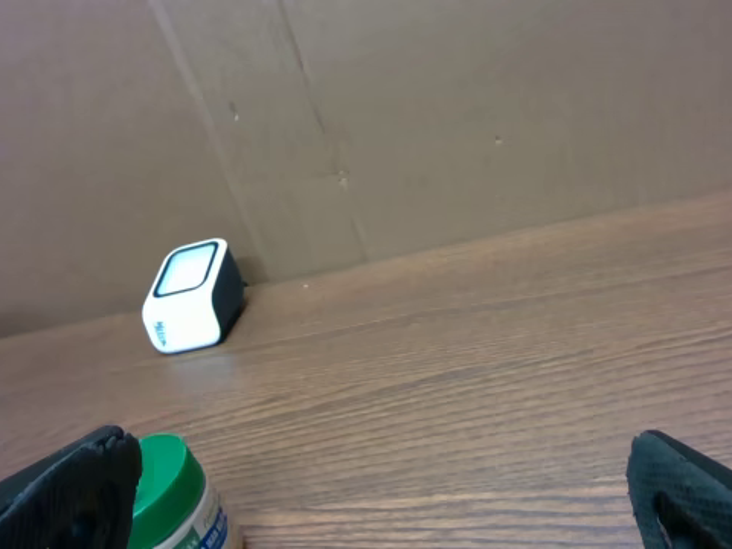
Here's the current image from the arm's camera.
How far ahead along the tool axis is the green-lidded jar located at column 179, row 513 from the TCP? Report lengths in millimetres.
About 106 mm along the axis.
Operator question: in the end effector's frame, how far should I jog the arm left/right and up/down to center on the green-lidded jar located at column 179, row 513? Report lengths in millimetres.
You'd move 112 mm left and 148 mm down.
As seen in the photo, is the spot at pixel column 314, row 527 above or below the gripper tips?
In the photo, the spot at pixel column 314, row 527 is below the gripper tips.
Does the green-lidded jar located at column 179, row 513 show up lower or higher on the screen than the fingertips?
In the photo, the green-lidded jar located at column 179, row 513 appears lower than the fingertips.
